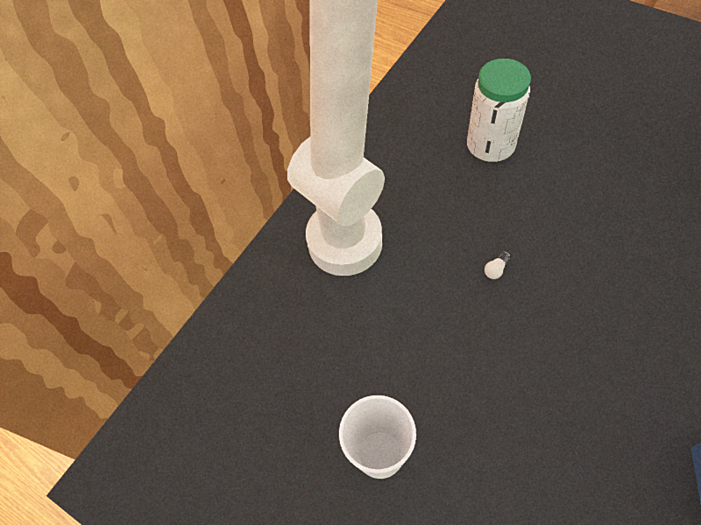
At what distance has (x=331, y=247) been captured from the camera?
2.253 ft

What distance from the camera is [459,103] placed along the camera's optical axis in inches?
32.48

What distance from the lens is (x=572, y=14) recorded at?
0.895 metres

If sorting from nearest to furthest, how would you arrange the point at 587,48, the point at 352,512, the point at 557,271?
the point at 352,512 < the point at 557,271 < the point at 587,48

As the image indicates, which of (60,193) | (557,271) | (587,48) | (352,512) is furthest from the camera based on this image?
(587,48)

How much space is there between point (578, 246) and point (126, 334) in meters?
0.759

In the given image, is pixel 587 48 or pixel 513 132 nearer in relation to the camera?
pixel 513 132

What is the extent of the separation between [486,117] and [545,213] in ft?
0.448

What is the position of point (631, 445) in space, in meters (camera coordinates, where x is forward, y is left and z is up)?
(0.593, -0.275, -0.180)

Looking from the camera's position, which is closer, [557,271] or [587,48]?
[557,271]

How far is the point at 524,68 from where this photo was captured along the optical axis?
68.4 cm

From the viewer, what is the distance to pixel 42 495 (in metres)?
1.198

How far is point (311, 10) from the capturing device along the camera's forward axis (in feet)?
1.490

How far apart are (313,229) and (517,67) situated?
0.971 feet

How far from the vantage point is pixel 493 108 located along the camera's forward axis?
687 mm

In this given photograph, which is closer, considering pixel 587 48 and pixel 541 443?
pixel 541 443

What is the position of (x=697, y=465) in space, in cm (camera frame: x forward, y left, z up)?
(57.3, -32.9, -19.2)

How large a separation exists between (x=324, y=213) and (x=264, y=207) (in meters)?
0.670

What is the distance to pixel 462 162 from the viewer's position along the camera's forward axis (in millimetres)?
776

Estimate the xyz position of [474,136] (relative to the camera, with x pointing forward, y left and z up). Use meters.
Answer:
(0.746, -0.153, 0.156)

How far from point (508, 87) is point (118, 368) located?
816 mm

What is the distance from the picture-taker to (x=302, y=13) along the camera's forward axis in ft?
3.539

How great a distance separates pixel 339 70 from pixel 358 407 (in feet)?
0.959
